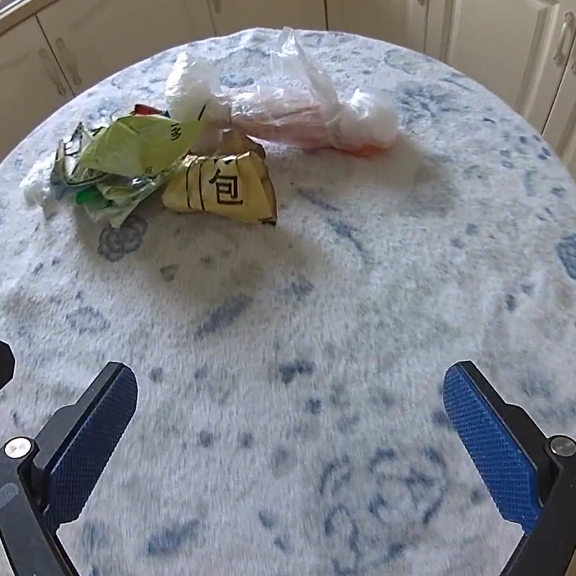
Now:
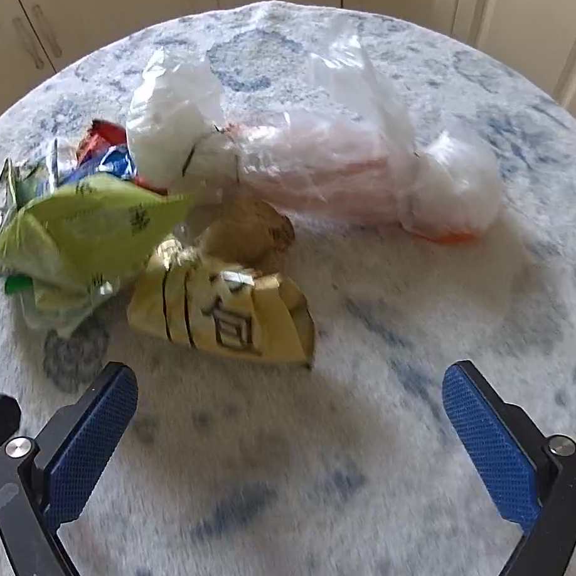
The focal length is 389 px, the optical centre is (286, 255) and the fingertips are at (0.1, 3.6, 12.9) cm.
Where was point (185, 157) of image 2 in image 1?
[200, 110]
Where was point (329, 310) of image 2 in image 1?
[287, 195]
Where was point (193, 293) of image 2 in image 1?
[204, 172]
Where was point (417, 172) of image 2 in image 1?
[337, 111]
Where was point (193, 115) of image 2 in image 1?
[204, 87]
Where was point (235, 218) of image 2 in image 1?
[229, 142]
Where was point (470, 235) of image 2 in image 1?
[377, 147]
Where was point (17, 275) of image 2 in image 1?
[90, 183]
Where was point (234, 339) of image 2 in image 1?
[227, 194]
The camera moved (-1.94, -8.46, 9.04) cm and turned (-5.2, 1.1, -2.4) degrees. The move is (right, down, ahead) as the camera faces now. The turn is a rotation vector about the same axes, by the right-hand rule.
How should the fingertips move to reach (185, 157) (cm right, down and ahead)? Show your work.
Same point in image 1: (200, 110)
Lens distortion: too large to triangulate
Estimated depth ~ 14.6 cm
Right of the camera ~ -4.0 cm
Down from the camera ~ -3.9 cm
From the fingertips = (right, down, depth) - fingertips = (-4.0, -3.9, 14.6) - (0.1, 3.6, 12.9) = (-4.1, -7.5, 1.7) cm
Would closing now pinch that exact spot? no
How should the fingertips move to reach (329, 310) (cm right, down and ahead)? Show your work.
Same point in image 1: (287, 195)
Lens distortion: small
Corrected for the turn = (287, 195) rotated by (5.2, -1.1, 2.4) degrees = (283, 158)
Parallax in y = 158 - 310 = -152 px
Pixels from centre = 158 - 255 = -97 px
Depth = (focal length * move down - pixels from centre * move ahead) / parallax = (389 * (-8.46) - (-97) * 9.04) / (-152) = (-3290.94 - (-876.88)) / (-152) = -2414.06 / (-152) = 15.9 cm
Right of the camera = (x - centre x) * depth / focal length = (329 - 286) * 15.9 / 389 = 1.8 cm
Down from the camera = (y - centre y) * depth / focal length = (310 - 255) * 15.9 / 389 = 2.2 cm
From the fingertips = (right, down, depth) - fingertips = (1.8, 2.2, 15.9) - (0.1, 3.6, 12.9) = (1.7, -1.4, 3.0) cm
Would closing now pinch that exact spot? no
